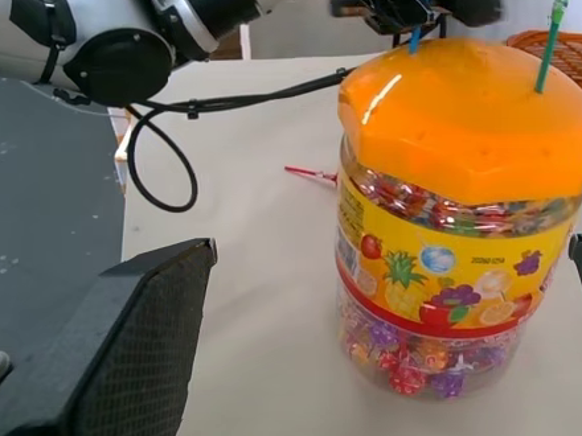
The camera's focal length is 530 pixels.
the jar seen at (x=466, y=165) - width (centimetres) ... 13
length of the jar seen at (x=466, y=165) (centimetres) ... 22
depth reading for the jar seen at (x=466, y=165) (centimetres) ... 23
